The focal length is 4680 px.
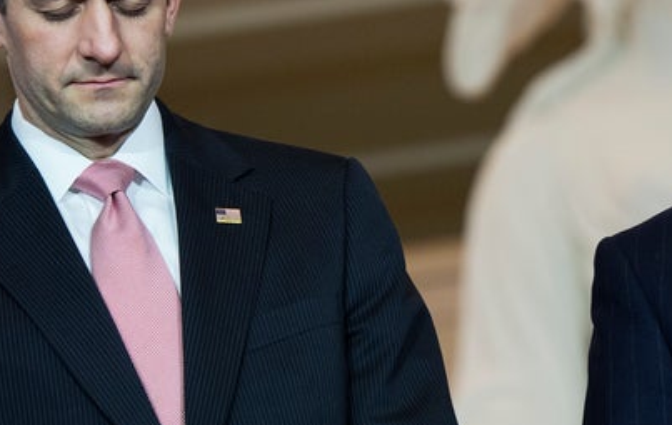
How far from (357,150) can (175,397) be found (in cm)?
541

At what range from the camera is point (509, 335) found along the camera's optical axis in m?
10.1

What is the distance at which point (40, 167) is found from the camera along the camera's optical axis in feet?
18.3

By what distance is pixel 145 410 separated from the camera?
17.3ft

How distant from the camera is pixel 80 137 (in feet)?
18.2

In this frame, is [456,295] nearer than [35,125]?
No

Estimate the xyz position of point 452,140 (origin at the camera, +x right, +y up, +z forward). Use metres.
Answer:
(0.27, 0.16, 10.68)

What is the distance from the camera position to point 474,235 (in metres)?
10.3

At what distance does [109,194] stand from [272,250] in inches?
8.1

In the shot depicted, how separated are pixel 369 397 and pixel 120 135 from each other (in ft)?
1.46

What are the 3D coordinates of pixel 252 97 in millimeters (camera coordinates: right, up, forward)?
(-192, 265, 10772)

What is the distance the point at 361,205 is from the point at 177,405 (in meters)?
0.44

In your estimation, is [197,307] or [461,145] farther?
[461,145]

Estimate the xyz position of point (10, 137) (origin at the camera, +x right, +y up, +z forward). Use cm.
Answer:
(-39, 9, 566)

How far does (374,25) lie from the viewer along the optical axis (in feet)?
35.6

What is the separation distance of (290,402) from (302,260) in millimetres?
220

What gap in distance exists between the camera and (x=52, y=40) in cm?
535

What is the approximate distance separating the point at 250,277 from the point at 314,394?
17 cm

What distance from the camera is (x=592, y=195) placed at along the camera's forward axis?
991cm

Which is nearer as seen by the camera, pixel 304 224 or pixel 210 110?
pixel 304 224

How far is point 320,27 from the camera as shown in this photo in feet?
35.6
